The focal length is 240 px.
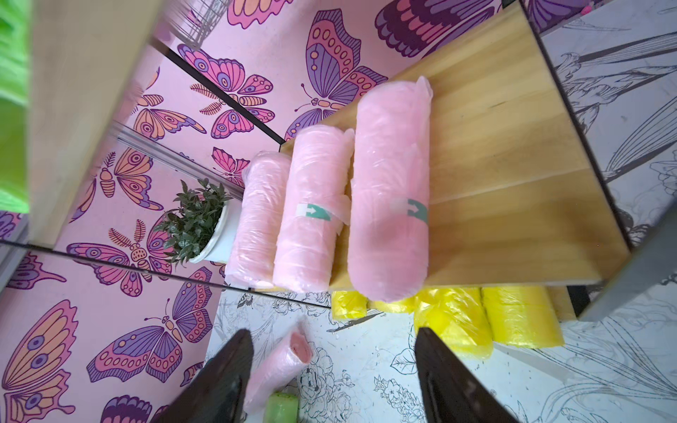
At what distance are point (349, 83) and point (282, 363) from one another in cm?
47.8

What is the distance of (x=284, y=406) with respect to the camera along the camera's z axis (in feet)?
1.14

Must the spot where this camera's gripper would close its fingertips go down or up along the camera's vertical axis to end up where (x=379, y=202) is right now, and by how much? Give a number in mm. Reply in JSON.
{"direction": "up", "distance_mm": 54}

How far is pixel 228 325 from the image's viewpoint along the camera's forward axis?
0.58m

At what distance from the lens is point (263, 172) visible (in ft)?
0.86

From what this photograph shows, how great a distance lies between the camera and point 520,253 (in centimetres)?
12.7

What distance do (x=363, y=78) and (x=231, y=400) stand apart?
48.7cm

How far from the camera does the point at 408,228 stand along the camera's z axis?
133 mm

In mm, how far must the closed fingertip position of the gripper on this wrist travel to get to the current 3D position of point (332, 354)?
320

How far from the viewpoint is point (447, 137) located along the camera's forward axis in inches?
7.08

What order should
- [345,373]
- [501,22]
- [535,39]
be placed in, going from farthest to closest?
[345,373] → [501,22] → [535,39]

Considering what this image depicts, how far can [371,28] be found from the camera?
38.8 cm

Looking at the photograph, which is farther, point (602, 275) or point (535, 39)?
point (535, 39)

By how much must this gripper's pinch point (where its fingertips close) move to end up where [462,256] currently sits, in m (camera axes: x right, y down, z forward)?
(0.078, -0.023, 0.049)

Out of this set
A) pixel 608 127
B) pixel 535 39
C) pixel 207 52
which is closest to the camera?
pixel 535 39

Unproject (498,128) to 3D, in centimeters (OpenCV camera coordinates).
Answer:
(11.0, -4.9, 15.8)

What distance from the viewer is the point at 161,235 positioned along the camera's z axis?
64.5 cm

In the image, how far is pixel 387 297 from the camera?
139 millimetres

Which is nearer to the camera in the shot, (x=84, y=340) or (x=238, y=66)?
(x=238, y=66)

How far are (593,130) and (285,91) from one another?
1.574 ft

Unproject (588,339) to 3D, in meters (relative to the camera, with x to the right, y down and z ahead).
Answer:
(0.232, 0.112, 0.215)

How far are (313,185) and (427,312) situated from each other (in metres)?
0.17

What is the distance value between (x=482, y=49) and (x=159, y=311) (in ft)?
2.58

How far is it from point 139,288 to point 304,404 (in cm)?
49.1

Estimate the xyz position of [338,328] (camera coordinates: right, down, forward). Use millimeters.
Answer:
(10, 181, 381)

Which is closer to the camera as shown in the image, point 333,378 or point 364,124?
point 364,124

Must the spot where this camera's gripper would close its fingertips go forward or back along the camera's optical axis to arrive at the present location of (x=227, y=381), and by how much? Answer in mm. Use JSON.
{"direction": "back", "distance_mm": 17}
